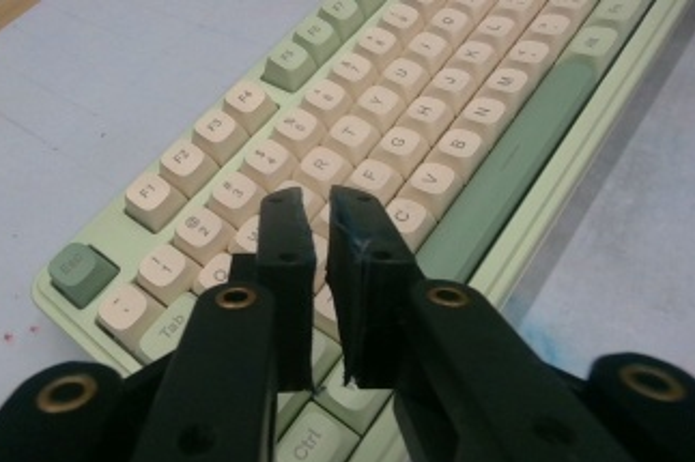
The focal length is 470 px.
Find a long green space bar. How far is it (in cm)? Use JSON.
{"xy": [506, 162], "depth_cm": 16.3}
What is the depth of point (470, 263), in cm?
15.0
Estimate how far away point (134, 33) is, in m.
0.307
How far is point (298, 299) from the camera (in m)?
0.083
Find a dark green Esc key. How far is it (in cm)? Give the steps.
Pixel: (80, 271)
Edges: (61, 290), (99, 252)
Size in pixels = sqrt((99 - 61)**2 + (290 - 252)**2) = 54 px
True size ~ 1.8 cm
Distance from the camera = focal length * true size / size in pixels = 470 * 1.8 / 54 = 15.7 cm
